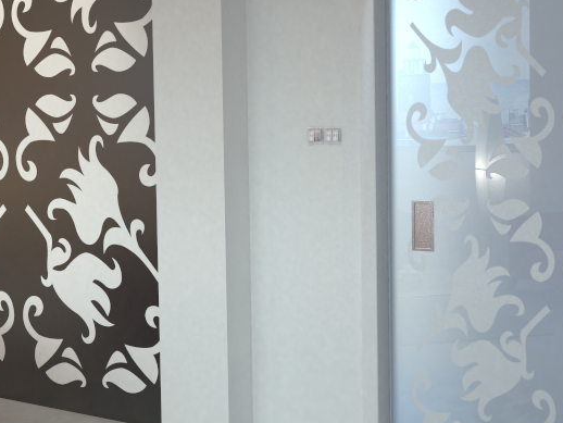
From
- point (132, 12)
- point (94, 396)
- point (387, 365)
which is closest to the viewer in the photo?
point (387, 365)

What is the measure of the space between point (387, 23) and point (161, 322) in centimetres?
178

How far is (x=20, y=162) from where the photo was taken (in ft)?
17.6

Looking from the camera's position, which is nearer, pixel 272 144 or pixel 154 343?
pixel 272 144

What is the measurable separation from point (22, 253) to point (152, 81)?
1341mm

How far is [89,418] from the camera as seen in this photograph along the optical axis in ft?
17.1

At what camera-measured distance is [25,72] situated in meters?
5.30

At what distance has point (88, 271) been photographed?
517 cm

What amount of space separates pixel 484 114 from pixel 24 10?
8.77 ft

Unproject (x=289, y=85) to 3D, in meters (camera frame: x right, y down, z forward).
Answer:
(0.04, -0.58, 4.40)

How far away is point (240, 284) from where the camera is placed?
14.9 ft

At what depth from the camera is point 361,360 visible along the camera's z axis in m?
4.33

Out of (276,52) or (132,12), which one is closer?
(276,52)

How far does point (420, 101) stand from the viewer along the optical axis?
4.16m

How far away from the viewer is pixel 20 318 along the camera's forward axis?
549cm

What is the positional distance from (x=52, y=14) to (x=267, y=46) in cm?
139

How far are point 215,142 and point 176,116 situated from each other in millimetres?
255

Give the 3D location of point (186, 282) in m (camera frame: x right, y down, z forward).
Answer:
(-0.45, 0.33, 4.57)

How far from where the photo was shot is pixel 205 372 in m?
4.55

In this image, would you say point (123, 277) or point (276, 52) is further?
point (123, 277)

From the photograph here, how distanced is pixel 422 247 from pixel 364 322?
42 centimetres

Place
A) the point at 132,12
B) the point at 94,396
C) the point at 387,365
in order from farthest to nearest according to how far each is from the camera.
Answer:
the point at 94,396 > the point at 132,12 > the point at 387,365

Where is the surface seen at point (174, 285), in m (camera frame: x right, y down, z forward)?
(-0.51, 0.35, 4.61)
